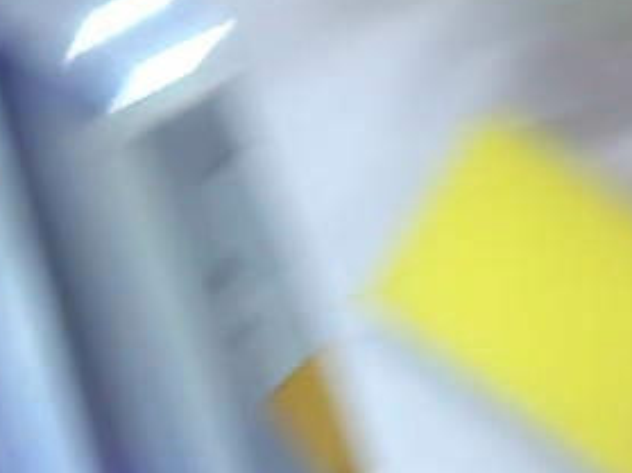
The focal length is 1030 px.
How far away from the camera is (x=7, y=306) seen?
421mm

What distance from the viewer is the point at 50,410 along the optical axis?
1.313ft

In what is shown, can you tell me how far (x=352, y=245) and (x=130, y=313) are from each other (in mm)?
162

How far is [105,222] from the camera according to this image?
0.48 metres

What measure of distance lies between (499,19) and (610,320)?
0.381ft

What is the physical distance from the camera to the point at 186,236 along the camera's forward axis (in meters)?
0.51

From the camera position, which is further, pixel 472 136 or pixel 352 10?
pixel 352 10

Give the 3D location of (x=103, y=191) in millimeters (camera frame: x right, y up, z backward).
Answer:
(-96, 20, -497)

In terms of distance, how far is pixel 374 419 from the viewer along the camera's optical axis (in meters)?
0.32

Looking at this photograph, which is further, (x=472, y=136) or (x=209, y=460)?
(x=209, y=460)

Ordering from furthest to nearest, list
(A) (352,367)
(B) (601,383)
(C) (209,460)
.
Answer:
(C) (209,460), (A) (352,367), (B) (601,383)

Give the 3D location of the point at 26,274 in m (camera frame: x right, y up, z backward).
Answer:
(-0.109, -0.015, -0.420)

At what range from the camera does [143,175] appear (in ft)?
1.66

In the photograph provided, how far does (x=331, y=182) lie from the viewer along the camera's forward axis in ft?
1.13

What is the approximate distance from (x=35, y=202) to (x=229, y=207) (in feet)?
0.41

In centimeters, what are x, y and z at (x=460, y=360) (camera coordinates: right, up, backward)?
(3.9, -3.4, -28.0)

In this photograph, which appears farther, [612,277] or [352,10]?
[352,10]

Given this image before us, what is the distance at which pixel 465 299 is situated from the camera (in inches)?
11.11

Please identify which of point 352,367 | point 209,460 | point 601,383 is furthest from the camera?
point 209,460

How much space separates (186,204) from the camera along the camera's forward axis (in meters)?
0.52

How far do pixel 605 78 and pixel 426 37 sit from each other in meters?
0.06

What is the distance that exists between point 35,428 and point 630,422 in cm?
23.7
